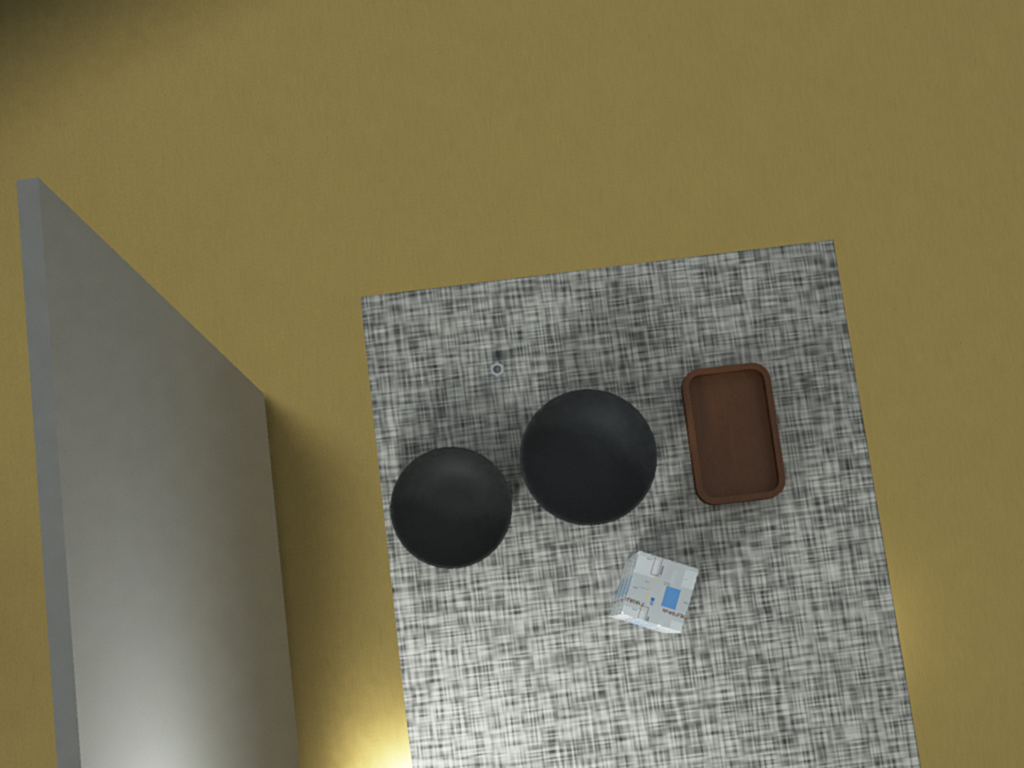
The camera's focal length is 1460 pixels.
distance camera the bowl @ [588, 457]
In feet, please. Roughly is fine.

6 feet

Which is the more distant of the spot at [981, 671] and the tray @ [733, 434]?

The spot at [981, 671]

depth from camera for the box @ [654, 593]
In feet, please. Roughly is fine.

5 feet

